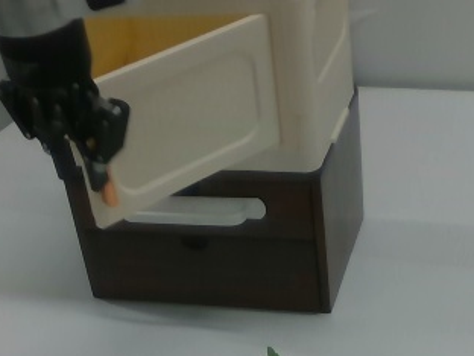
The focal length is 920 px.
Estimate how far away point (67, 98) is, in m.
0.803
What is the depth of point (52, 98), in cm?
81.4
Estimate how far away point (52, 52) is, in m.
0.754
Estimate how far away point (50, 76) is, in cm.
76.8
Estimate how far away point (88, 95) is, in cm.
80.0
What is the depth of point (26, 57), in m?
0.754
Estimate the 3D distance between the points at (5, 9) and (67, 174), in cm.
21.1
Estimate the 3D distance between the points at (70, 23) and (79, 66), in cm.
3.5
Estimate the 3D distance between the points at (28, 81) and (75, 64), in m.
0.042
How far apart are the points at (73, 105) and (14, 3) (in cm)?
11.5
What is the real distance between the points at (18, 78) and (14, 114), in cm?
8.8
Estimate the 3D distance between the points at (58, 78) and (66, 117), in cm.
4.7
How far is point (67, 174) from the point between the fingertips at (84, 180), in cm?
1.9
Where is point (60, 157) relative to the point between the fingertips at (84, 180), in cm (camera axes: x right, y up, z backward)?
-2.1, 2.0, 1.3
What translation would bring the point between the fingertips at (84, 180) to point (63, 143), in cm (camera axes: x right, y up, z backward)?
-1.8, 3.3, 1.5
